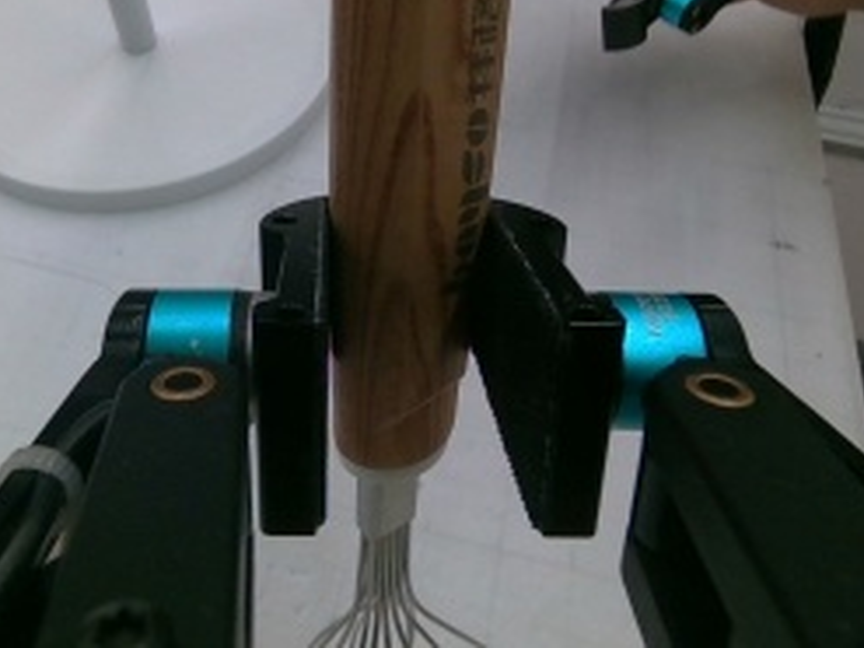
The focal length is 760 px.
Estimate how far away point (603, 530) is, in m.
0.252
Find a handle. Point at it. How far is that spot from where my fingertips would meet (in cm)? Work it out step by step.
Where the fingertips would meet: at (397, 278), depth: about 11.4 cm
Handle: at (414, 71), depth: about 8.1 cm
Ahead = object depth - fingertip depth = 8.1 - 11.4 = -3.3 cm
Right of the fingertips: about -0.1 cm
Down from the fingertips: about -2.4 cm
Straight-line distance = sqrt(ahead^2 + right^2 + down^2) = sqrt((-3.3)^2 + (-0.1)^2 + (-2.4)^2) = 4.1 cm
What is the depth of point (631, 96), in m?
0.381
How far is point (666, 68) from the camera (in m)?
0.393
